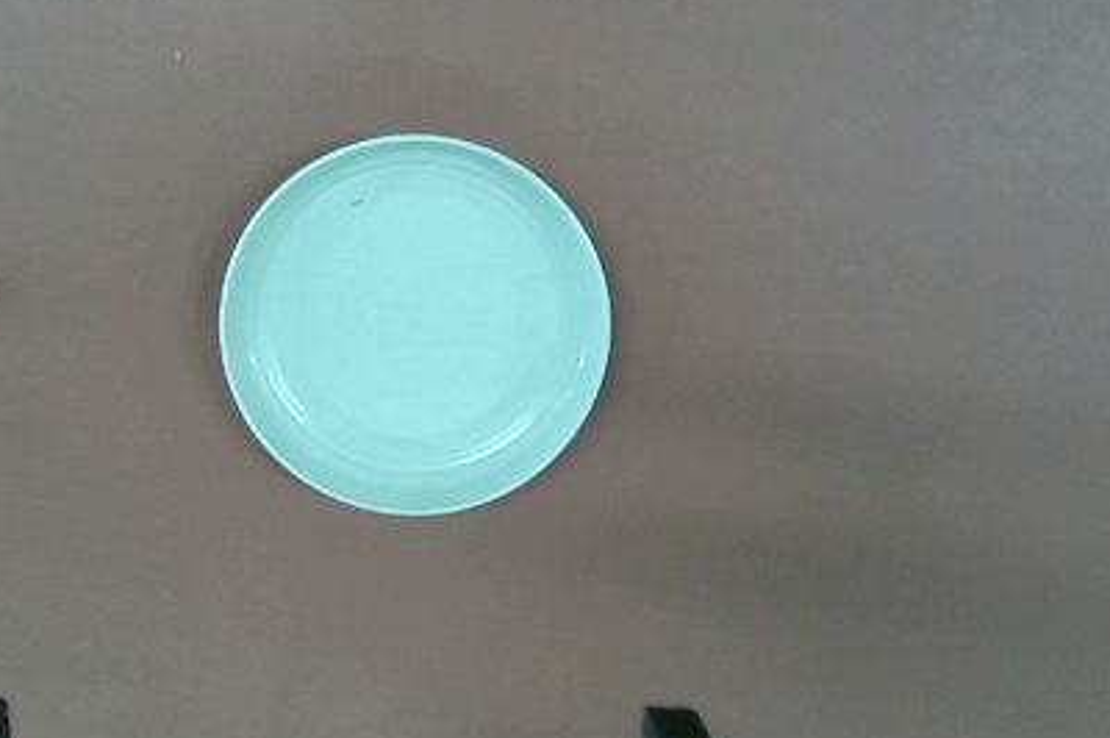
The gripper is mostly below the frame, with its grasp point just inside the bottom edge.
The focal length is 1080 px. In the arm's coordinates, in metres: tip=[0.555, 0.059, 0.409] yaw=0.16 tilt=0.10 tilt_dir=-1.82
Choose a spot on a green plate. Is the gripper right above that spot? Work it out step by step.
Green plate: pixel (414, 323)
Spot straight below the gripper: (407, 295)
Gap right in the picture ≈ 0.004 m
Gap up in the picture ≈ -0.015 m
Picture right, in the arm's axes = (cos(yaw), sin(yaw)) = (cos(0.16), sin(0.16)) = (0.987, 0.159)
Picture up, in the arm's axes = (-sin(yaw), cos(yaw)) = (-0.159, 0.987)
Move = gap right × picture right + gap up × picture up = 0.004 × (0.987, 0.159) + (-0.015) × (-0.159, 0.987) = (0.006, -0.014) m
Target = tip + move = (0.555, 0.059) + (0.006, -0.014) = (0.561, 0.045) m
Distance to move = √(0.006² + (-0.014)²) = 0.015 m
Lined up (within 0.02 m)? 0.015 < 0.02, so yes
